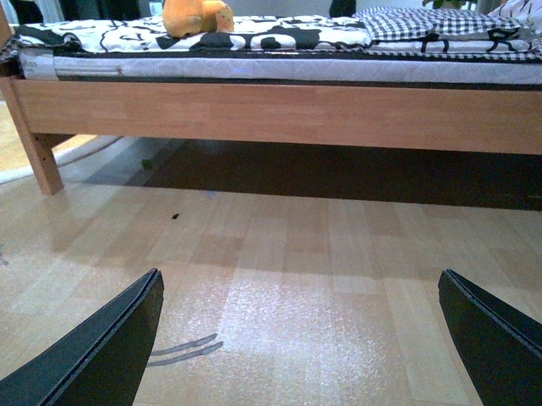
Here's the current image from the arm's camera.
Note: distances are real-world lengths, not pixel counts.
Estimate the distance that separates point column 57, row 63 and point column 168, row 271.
718 mm.

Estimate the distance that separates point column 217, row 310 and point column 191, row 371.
165 mm.

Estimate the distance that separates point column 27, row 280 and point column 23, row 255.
131 mm.

